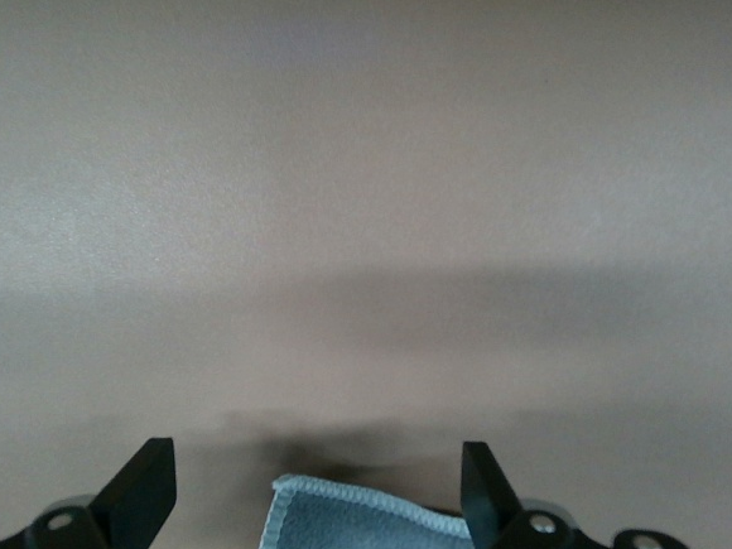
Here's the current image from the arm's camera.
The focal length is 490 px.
Q: In this picture, how far from the camera is the spot at pixel x=357, y=275? (Unit: cm) Reply in plain English.
A: Roughly 18.0 cm from the viewpoint.
Q: In this picture, how far from the camera is the spot at pixel x=621, y=171? (Unit: cm) Reply in plain English.
A: Roughly 18.3 cm from the viewpoint.
Q: In this picture, how far from the camera is the spot at pixel x=499, y=269? (Unit: cm) Reply in plain English.
A: Roughly 18.2 cm from the viewpoint.
Q: In this picture, how far from the camera is the spot at pixel x=420, y=95? (Unit: cm) Reply in plain English.
A: Roughly 17.9 cm from the viewpoint.
Q: In this picture, how far from the camera is the spot at pixel x=77, y=494? (Unit: cm) Reply in plain English.
A: Roughly 17.8 cm from the viewpoint.
Q: In this picture, how far from the camera is the spot at pixel x=318, y=128? (Unit: cm) Reply in plain English.
A: Roughly 17.8 cm from the viewpoint.
Q: What depth does the camera see the spot at pixel x=94, y=253 at? (Unit: cm) Reply in plain English.
A: The spot at pixel x=94, y=253 sits about 17.6 cm away.
Q: How far is the spot at pixel x=499, y=269 to the spot at pixel x=318, y=128? (Unit: cm) Reply in plain English.
A: ~8.4 cm
